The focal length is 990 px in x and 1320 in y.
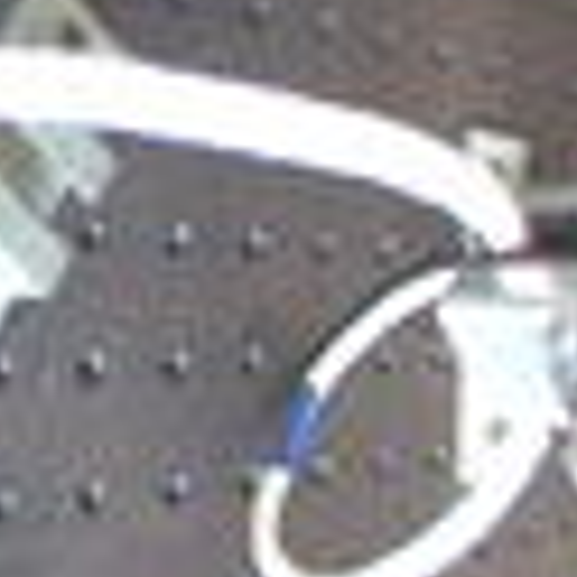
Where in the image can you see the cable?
[209,125]

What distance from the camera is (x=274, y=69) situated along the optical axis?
0.899ft

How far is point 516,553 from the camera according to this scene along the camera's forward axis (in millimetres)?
341

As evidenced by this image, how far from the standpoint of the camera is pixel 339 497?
0.289 meters

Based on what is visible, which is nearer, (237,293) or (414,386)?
(237,293)

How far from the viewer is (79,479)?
237 mm

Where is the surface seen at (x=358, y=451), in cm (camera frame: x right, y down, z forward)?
(2.1, 3.6, 29.4)

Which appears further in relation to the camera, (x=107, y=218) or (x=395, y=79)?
(x=395, y=79)

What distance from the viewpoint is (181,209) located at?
256 mm

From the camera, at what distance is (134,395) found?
24.7 cm

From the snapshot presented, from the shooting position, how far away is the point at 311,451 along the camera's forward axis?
282 millimetres

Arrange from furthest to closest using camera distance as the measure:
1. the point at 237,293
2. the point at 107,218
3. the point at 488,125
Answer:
1. the point at 488,125
2. the point at 237,293
3. the point at 107,218

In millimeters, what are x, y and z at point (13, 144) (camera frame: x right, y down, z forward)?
(-64, -25, 223)

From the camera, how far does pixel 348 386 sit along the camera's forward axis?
291 millimetres

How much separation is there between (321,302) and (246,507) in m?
0.050

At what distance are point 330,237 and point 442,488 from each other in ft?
0.251

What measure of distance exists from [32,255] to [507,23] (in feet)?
0.650
